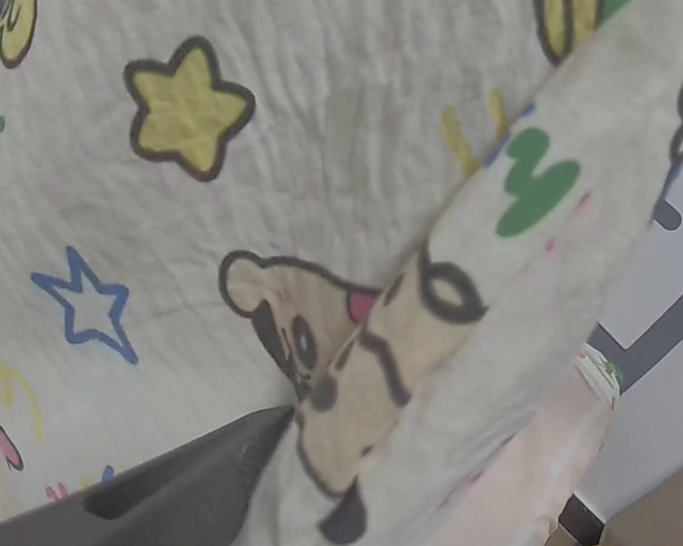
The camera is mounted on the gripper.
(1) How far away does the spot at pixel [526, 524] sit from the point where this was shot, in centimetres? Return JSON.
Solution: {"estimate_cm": 32.5}
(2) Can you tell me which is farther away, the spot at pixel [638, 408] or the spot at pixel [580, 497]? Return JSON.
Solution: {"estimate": "spot at pixel [580, 497]"}
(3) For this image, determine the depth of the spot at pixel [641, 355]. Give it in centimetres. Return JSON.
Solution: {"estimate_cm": 63.0}
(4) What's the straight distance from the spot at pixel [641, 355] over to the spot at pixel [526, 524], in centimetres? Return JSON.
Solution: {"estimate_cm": 48.8}
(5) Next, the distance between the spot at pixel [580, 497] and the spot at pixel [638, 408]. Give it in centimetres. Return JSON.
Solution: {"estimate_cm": 27.5}
